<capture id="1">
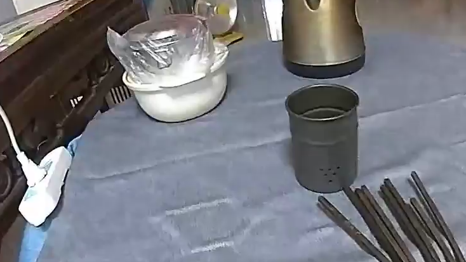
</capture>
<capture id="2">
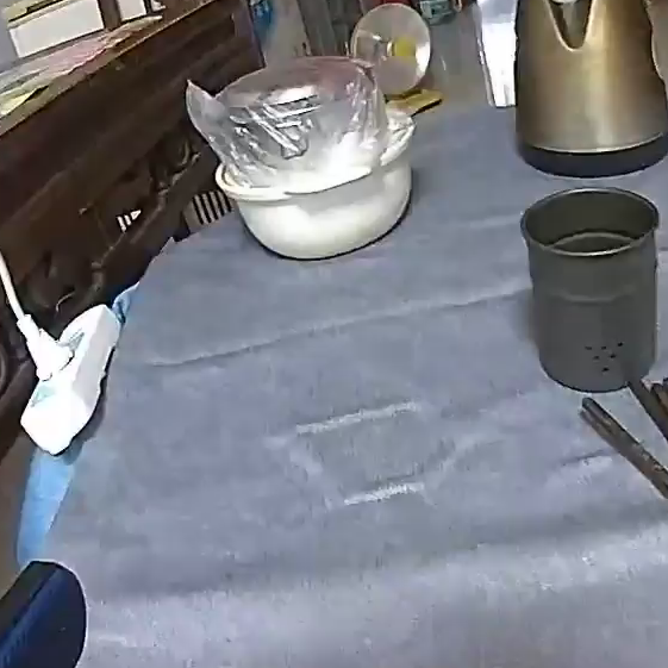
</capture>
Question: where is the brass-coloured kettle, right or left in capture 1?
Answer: right

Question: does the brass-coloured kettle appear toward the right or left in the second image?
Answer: right

